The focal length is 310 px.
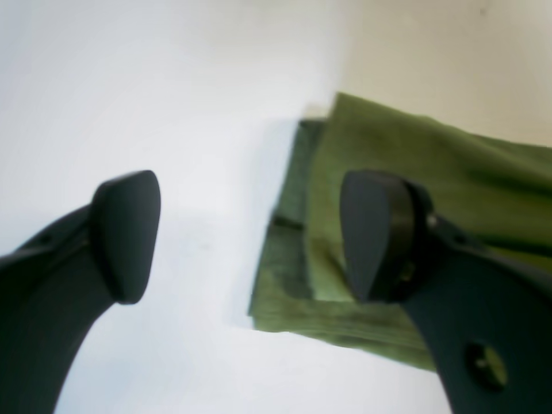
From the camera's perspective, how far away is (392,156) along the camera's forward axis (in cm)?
14.9

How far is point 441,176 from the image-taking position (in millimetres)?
168

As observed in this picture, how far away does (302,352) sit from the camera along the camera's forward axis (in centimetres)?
17.7

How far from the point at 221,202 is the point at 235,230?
0.067 feet

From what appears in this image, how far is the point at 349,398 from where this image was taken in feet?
0.562

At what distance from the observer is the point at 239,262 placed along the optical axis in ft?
0.617

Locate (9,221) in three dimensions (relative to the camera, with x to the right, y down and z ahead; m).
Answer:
(-0.184, 0.010, 0.204)

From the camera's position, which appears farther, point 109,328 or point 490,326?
point 109,328

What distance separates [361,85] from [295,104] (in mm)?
43

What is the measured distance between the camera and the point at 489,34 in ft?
0.673

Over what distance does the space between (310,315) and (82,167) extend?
7.03 inches

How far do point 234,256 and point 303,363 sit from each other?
0.072 metres

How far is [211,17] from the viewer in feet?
0.727

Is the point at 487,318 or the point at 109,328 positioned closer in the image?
the point at 487,318

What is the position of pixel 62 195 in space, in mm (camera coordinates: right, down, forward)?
(-146, -8, 204)

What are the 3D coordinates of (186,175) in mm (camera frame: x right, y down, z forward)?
(-59, -20, 201)

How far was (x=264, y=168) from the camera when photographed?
0.650 feet

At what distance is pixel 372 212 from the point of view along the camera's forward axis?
84 millimetres

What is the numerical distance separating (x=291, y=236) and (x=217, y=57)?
135mm

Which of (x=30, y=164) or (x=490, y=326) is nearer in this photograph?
(x=490, y=326)

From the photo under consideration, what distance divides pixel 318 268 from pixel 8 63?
0.278 m
